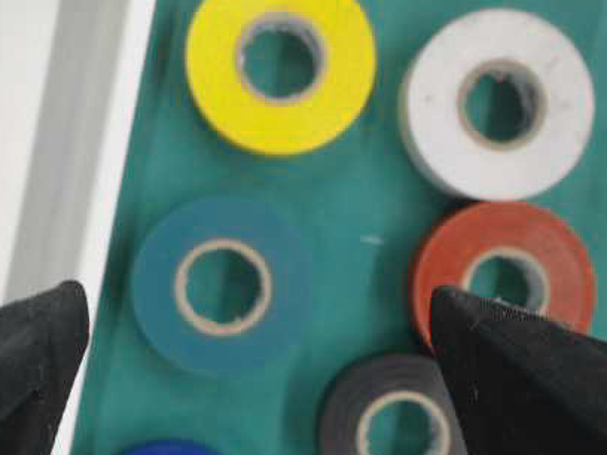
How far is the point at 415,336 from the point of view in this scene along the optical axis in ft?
1.31

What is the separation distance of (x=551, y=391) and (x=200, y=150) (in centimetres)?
30.0

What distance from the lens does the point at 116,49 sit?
1.196ft

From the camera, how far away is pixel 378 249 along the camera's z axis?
39.9 centimetres

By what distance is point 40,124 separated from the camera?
1.278 ft

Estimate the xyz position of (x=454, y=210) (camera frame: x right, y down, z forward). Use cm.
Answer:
(6.4, -0.7, 40.4)

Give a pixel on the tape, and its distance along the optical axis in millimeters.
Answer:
(222, 286), 390 millimeters

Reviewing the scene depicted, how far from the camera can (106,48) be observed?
0.38m

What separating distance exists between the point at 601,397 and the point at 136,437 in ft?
1.02

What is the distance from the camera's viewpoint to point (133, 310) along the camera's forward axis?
384 millimetres

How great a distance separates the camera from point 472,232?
385 mm

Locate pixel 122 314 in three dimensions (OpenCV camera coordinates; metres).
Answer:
(-0.074, 0.036, 0.384)

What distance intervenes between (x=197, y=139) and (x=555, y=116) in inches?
5.74

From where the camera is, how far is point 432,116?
38.5 centimetres

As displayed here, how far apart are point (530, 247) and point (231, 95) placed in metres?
0.14
